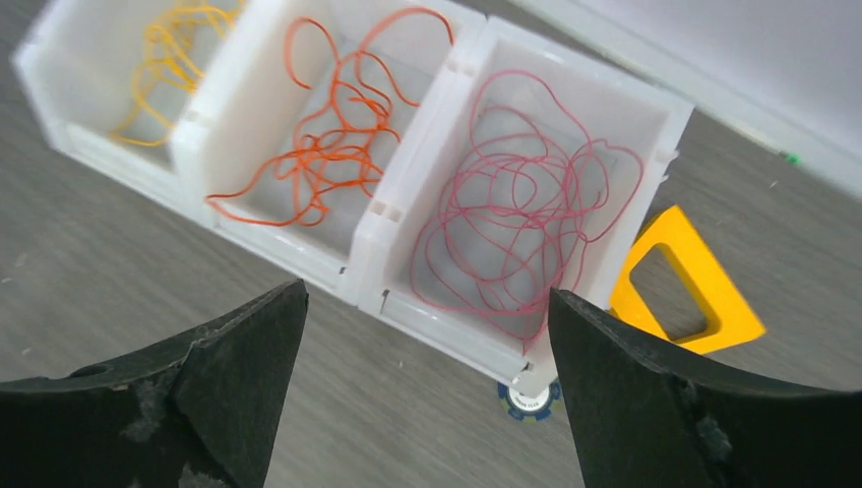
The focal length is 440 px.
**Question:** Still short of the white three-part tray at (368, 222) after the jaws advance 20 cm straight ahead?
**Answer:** no

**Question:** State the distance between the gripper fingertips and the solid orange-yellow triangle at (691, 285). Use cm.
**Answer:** 22.1 cm

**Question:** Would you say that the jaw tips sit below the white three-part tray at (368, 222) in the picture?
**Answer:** yes

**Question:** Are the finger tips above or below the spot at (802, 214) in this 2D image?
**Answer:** below

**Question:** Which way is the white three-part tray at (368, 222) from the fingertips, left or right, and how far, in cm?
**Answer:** left 3.2 cm

